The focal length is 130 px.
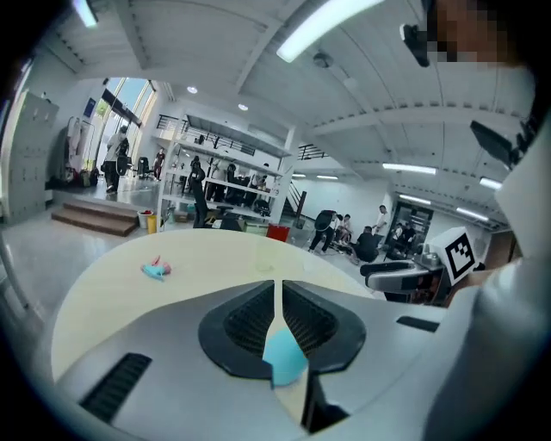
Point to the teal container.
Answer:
(284, 357)

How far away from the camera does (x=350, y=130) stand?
215.8 cm

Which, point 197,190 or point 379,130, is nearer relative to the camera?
point 197,190

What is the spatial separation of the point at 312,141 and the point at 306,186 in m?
2.696

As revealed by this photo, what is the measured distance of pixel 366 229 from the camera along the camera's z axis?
2903mm

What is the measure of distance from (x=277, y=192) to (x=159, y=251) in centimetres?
211.5

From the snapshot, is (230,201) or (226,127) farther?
(230,201)

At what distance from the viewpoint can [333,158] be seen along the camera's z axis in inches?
128.26

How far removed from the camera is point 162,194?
1346 mm

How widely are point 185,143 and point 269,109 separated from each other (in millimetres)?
1711

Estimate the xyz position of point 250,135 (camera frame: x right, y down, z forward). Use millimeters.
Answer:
(-428, -1245, 1734)

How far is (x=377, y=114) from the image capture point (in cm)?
138.0

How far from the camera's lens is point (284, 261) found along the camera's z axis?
22.86 inches

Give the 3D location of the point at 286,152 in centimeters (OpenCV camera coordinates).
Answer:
(13.2, -114.8, 209.5)

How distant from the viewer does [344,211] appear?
4482 mm

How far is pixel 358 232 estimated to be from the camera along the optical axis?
13.515 ft

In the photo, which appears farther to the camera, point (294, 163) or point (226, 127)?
point (294, 163)

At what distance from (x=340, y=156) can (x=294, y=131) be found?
5.365 ft
